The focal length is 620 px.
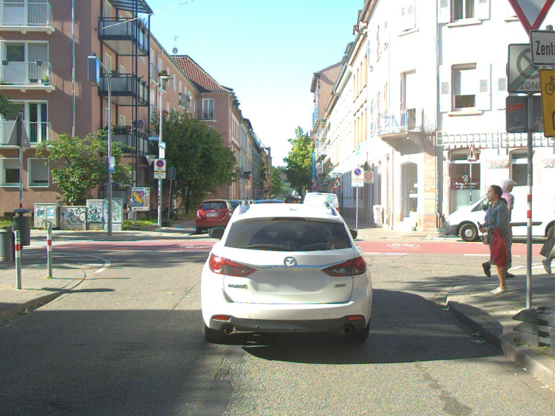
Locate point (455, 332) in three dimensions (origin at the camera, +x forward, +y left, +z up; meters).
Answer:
(7.26, -2.11, -1.41)

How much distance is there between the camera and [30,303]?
8.87 m

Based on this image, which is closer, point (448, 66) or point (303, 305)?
point (303, 305)

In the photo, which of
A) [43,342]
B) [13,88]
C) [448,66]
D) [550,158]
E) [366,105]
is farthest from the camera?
[366,105]

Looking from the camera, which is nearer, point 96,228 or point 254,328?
point 254,328

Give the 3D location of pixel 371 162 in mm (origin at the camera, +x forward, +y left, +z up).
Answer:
(37645, -5741, 2669)

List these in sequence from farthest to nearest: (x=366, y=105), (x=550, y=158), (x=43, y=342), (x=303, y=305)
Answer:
(x=366, y=105)
(x=550, y=158)
(x=43, y=342)
(x=303, y=305)

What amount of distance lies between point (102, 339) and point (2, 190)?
90.6 feet

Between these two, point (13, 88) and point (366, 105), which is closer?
point (13, 88)

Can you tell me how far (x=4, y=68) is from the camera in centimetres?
3198

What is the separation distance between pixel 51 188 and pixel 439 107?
19406 mm

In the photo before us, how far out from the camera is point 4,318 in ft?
26.5

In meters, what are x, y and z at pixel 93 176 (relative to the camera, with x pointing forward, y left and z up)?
(27.44, 7.98, 1.33)

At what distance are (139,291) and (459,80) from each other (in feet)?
68.3

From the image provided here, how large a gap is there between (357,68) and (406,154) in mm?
18136

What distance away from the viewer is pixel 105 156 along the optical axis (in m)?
30.1

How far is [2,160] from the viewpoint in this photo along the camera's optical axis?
105 feet

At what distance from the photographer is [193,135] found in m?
43.9

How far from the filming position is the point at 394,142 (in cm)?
2877

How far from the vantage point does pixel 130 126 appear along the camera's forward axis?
3292cm

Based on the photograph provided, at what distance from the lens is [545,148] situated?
25.4 meters

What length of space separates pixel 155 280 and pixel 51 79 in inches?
912

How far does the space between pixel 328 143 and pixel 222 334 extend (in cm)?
6965
